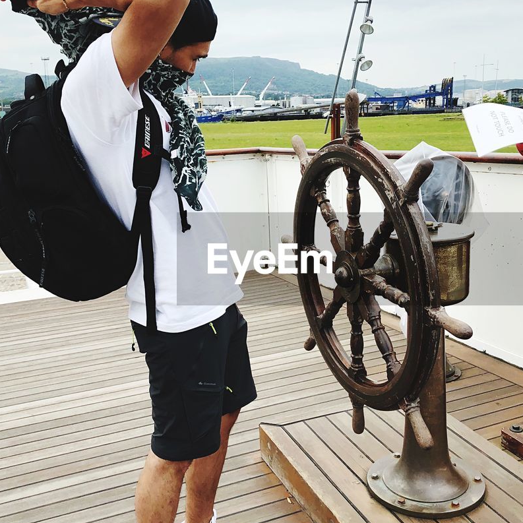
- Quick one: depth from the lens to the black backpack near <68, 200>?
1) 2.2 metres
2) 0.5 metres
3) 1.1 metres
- 1) 2.2 metres
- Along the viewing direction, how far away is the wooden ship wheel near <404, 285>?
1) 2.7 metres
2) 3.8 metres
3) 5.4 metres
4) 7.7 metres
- 1) 2.7 metres
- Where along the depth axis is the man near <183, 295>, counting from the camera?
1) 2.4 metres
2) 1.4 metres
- 1) 2.4 metres
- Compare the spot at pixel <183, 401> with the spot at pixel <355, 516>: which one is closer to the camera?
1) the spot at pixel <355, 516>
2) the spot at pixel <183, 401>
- 2) the spot at pixel <183, 401>
